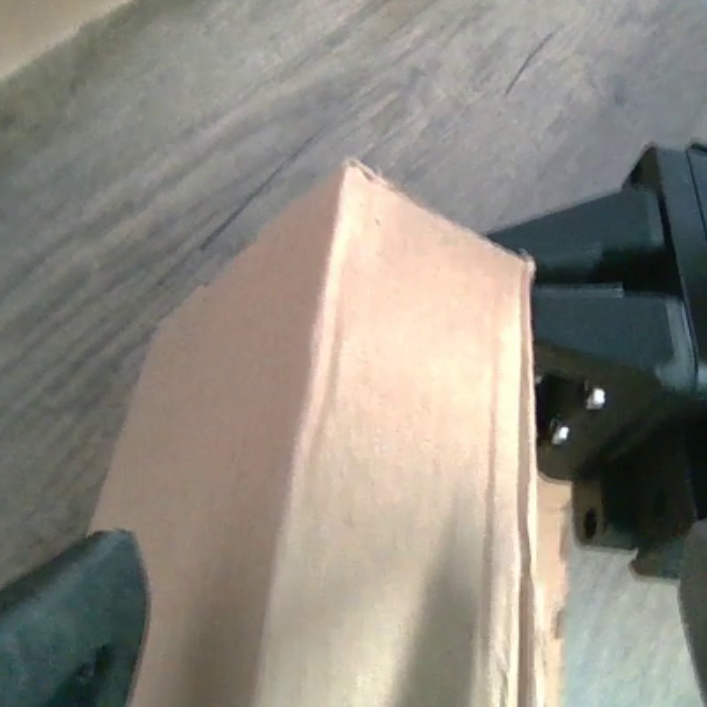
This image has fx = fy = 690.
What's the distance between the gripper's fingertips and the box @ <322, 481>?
1.8 centimeters
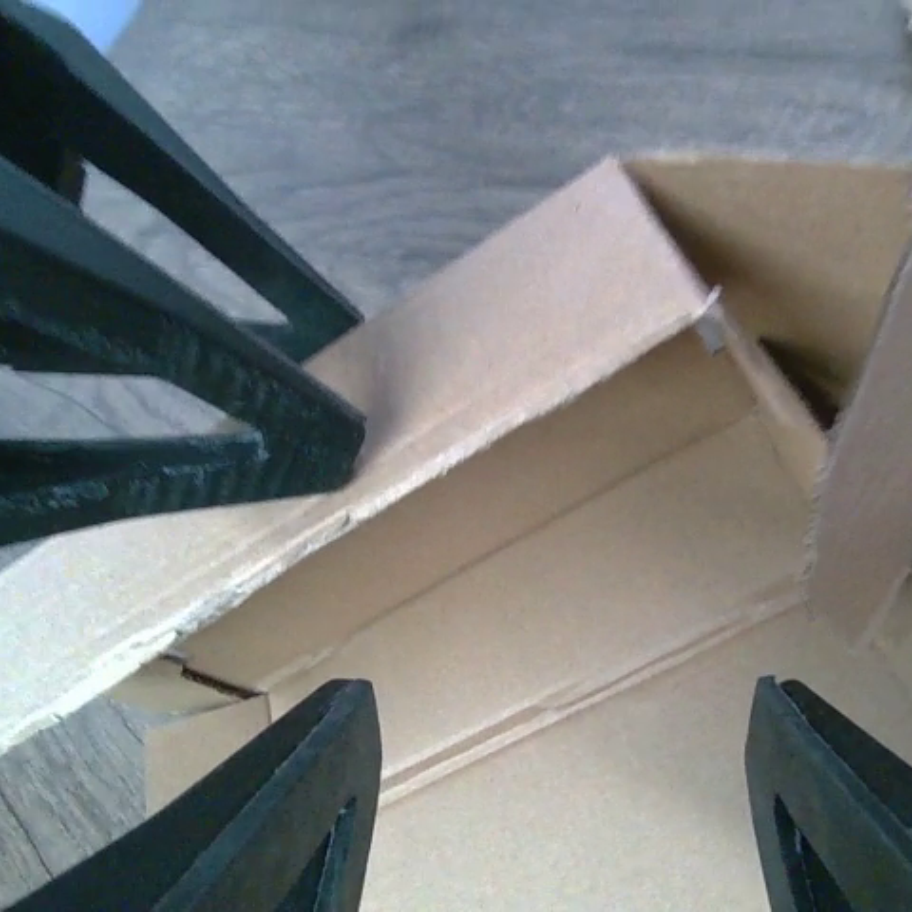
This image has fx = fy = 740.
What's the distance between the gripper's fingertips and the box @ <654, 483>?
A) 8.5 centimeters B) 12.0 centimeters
B
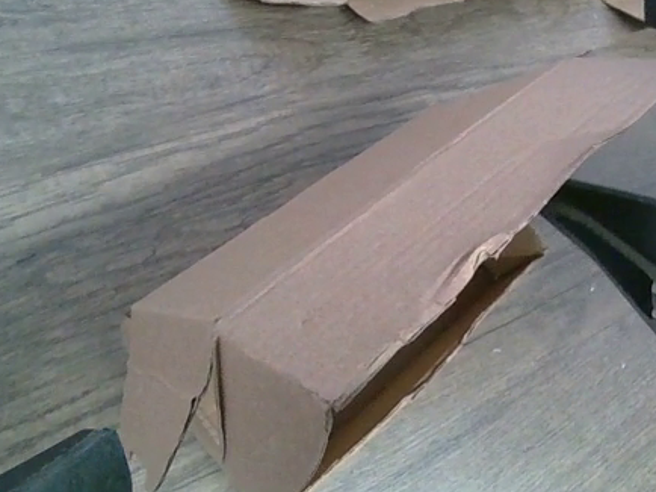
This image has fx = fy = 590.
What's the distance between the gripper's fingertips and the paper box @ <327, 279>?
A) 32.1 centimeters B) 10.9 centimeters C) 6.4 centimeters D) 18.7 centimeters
C
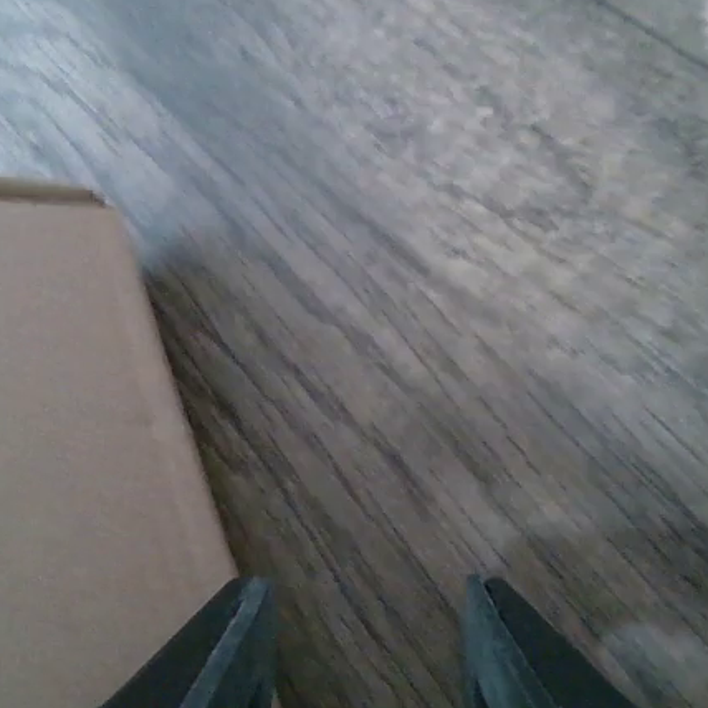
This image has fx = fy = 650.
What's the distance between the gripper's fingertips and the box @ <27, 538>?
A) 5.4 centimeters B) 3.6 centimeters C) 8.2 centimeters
A
